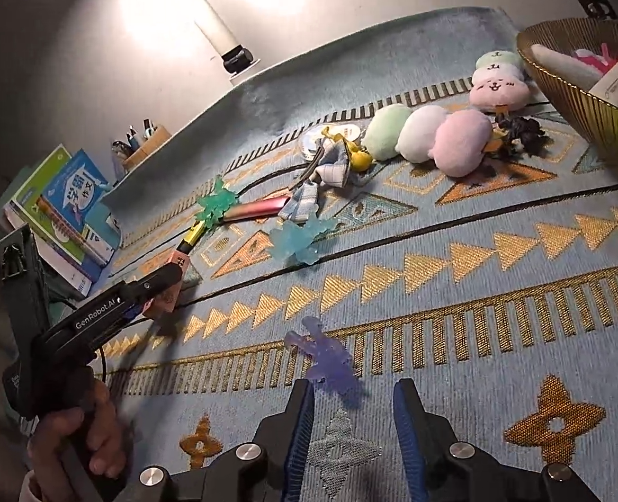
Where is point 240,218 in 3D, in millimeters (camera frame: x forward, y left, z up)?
(327, 69, 34)

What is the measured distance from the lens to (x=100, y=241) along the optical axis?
1.856ft

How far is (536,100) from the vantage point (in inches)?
8.92

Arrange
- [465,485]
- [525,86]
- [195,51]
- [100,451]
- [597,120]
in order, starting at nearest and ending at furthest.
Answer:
[465,485] → [597,120] → [100,451] → [525,86] → [195,51]

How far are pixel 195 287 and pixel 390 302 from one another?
0.197 m

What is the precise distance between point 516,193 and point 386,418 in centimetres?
15.5

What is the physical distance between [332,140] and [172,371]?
23.1cm

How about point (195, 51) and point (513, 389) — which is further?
point (195, 51)

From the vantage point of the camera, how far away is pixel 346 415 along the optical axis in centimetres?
14.2

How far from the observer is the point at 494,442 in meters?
0.098

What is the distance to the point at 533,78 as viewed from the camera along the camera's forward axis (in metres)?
0.150

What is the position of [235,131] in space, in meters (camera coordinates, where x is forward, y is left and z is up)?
(0.405, 0.099, 0.160)

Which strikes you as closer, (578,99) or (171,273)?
(578,99)

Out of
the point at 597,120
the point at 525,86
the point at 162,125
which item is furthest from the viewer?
the point at 162,125

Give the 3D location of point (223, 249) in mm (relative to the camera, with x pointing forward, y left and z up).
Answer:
(314, 84, 3)

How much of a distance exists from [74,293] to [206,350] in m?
0.497

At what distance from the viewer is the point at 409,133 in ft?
0.754

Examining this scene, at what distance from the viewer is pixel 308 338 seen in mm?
183

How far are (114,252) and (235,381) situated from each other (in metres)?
0.544

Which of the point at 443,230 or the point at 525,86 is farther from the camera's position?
the point at 525,86

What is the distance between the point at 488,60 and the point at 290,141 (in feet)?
0.765

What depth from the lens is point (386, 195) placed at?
0.236 metres

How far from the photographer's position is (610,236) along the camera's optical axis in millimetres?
120
